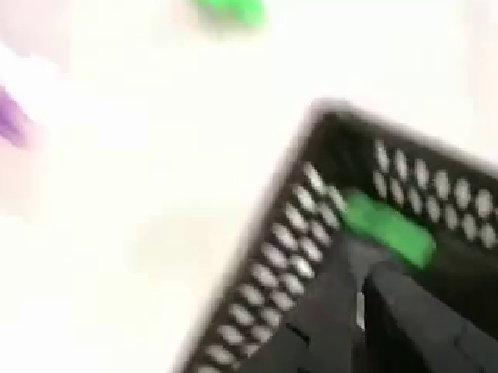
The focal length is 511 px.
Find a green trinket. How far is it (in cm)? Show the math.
Pixel: (384, 229)
Endpoints: (346, 204), (433, 253)
Span in the image = √((433 − 346)² + (253 − 204)²) = 100 px
Physical span ≈ 3.6 cm
Distance = focal length × physical span / span in the image = 511 × 3.6 / 100 = 18.4 cm
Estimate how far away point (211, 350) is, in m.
0.16
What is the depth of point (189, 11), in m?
0.23
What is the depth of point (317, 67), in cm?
21.2
